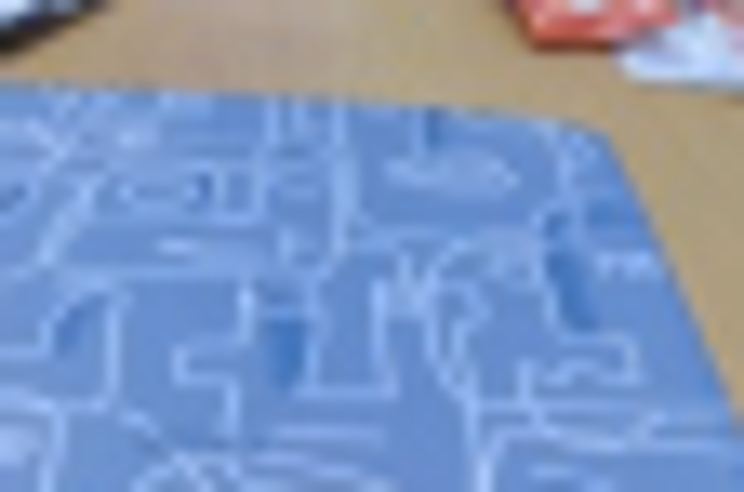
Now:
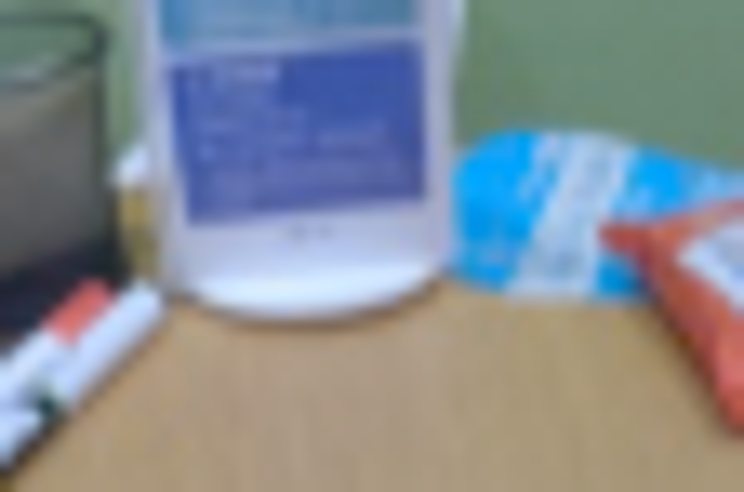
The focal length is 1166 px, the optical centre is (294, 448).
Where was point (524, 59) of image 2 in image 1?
out of view
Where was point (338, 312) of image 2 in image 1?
out of view
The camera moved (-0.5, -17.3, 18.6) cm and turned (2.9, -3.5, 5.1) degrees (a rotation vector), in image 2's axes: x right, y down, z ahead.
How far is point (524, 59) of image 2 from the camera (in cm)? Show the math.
Same point in image 1: out of view, so can't triangulate
Estimated depth ≈ 115.9 cm
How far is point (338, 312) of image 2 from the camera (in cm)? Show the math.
Same point in image 1: out of view, so can't triangulate
Estimated depth ≈ 40.7 cm
